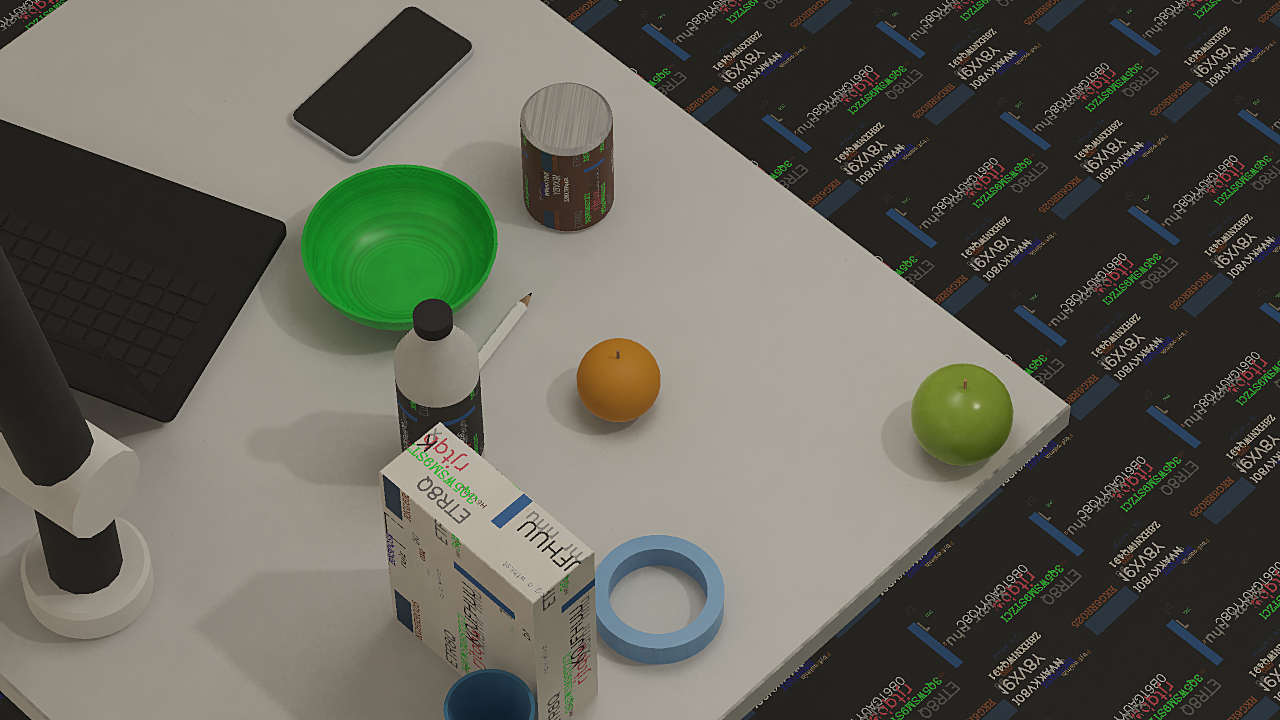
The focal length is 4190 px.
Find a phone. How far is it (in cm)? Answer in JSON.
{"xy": [382, 84], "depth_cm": 349.2}
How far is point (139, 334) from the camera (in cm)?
334.3
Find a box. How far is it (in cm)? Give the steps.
Position in the image: (489, 573)
Opposite edges: (380, 489), (597, 672)
Size in the image = sqrt((597 - 380)^2 + (672 - 489)^2) = 284 px
Real size: about 22.0 cm
Distance = focal length * real size / size in the image = 4190 * 22.0 / 284 = 324.6 cm
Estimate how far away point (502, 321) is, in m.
3.35
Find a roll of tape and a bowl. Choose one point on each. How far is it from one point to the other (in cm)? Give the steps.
Roll of tape: at (659, 556), depth: about 322.0 cm
Bowl: at (398, 244), depth: about 340.2 cm
Offset in the image plane: about 32.3 cm
Depth offset = 340.2 - 322.0 = 18.2 cm
Total distance = sqrt(offset in the image plane^2 + depth offset^2) = sqrt(32.3^2 + 18.2^2) = 37.1 cm
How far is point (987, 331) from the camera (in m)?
4.34
